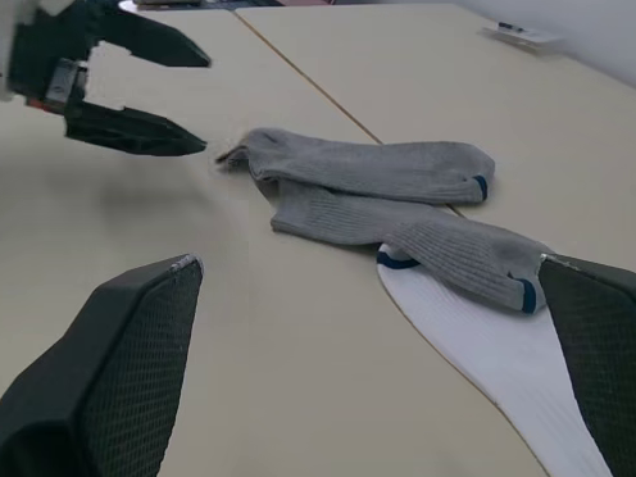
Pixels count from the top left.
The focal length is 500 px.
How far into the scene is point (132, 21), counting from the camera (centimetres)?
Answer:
That's 30 centimetres.
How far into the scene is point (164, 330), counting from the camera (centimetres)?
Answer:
That's 8 centimetres.
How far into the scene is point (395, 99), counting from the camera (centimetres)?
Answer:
That's 49 centimetres.
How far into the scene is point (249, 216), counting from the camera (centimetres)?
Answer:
That's 32 centimetres.
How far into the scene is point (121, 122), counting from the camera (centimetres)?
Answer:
That's 28 centimetres.
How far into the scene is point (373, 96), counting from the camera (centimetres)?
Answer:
That's 49 centimetres.
